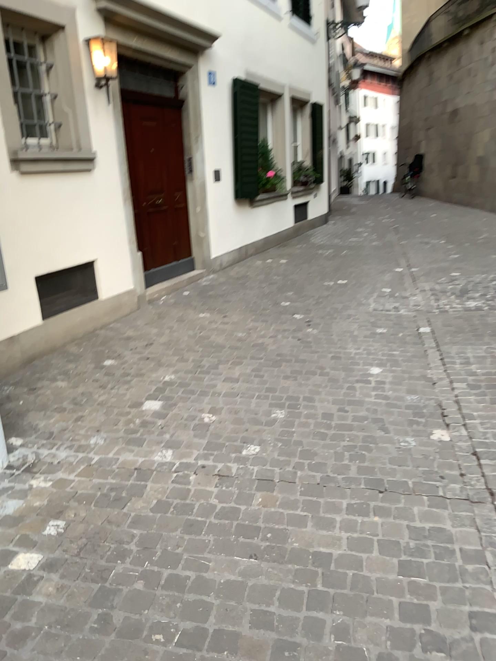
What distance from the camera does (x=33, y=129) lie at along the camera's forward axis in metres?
4.14

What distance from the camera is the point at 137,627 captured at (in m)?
1.81

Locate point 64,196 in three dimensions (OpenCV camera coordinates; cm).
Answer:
(-149, -107, 445)

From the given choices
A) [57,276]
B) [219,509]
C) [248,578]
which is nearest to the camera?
[248,578]

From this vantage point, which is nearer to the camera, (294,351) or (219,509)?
(219,509)

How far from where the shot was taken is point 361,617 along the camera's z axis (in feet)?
6.01

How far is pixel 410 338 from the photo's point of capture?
4496 mm

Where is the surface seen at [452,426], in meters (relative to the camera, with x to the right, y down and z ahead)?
(1.13, 0.54, 3.07)

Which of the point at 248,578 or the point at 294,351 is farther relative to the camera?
the point at 294,351

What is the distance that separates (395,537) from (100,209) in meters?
3.85

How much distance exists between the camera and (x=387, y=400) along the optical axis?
340 centimetres

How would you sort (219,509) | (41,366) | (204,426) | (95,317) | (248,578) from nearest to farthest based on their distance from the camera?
1. (248,578)
2. (219,509)
3. (204,426)
4. (41,366)
5. (95,317)

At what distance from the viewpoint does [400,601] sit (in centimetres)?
189

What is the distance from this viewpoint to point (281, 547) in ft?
7.12

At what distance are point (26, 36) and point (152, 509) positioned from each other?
11.5ft

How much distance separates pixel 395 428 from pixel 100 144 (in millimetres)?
3641

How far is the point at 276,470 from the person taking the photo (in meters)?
2.69

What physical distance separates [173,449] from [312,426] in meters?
0.79

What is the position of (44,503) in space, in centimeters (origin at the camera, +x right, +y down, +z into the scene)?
(-92, 78, 247)

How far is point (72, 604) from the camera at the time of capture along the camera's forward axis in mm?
1922

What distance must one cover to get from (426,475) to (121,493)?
1433 mm

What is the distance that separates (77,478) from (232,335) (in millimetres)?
2155
